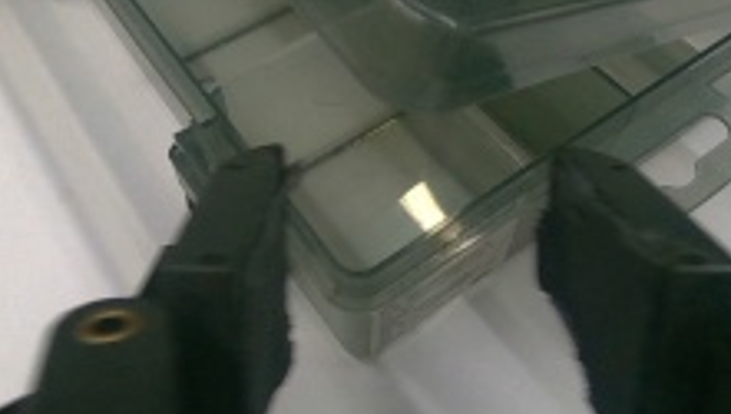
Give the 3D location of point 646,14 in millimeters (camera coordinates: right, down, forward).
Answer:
(51, -35, 128)

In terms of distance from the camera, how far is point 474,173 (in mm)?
169

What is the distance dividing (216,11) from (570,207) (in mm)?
132

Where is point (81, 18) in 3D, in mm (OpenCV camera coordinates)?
(-80, -53, 198)

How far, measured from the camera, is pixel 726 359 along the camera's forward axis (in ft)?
0.237

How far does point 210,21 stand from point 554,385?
0.410ft

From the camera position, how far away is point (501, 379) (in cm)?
14.6

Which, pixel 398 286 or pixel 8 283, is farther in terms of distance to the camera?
pixel 8 283

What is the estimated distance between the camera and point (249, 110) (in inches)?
6.96

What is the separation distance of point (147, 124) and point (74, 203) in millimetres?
27

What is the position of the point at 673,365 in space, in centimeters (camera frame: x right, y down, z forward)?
(3.1, 1.6, 7.4)

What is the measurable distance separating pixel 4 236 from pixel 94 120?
0.036m

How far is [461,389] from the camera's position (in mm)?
145

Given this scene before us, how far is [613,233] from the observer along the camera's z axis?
80mm

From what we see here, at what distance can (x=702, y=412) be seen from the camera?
7.6 cm

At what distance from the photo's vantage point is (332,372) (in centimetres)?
14.6

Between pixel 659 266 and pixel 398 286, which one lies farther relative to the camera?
pixel 398 286

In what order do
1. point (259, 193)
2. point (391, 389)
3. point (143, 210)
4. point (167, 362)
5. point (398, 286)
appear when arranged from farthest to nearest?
point (143, 210)
point (391, 389)
point (398, 286)
point (259, 193)
point (167, 362)

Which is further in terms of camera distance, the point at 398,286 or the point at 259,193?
the point at 398,286

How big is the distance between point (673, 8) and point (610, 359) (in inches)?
3.04

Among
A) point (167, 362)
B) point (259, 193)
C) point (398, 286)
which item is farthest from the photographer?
point (398, 286)

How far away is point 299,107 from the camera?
177mm

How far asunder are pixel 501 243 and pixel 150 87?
100 millimetres
